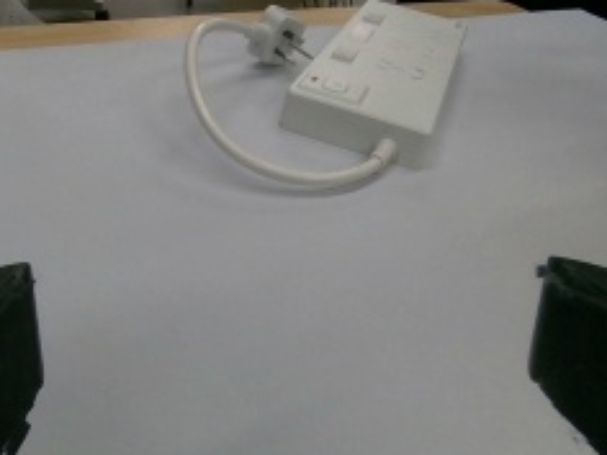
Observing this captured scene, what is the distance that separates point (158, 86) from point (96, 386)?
0.766ft

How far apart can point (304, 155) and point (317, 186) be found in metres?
0.035

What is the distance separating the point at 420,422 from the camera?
199 mm

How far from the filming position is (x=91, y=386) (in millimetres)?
181

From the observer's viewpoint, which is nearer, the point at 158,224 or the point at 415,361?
the point at 415,361

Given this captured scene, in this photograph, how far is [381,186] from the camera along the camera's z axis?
31.4 centimetres

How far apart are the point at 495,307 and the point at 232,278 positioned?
0.115m

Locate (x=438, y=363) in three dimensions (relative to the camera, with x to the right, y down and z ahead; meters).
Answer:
(0.051, 0.053, 0.222)

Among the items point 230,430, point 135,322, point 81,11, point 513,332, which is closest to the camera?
point 230,430

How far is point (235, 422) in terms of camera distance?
0.182m

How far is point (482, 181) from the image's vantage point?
1.112 ft

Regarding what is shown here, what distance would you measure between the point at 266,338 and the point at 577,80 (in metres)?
0.403

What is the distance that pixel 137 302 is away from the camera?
0.702 ft

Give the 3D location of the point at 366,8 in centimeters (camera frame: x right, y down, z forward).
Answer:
(4.9, -17.9, 47.6)

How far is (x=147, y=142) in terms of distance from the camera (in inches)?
12.04

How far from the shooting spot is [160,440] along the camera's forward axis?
0.171 meters

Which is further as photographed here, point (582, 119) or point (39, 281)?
point (582, 119)
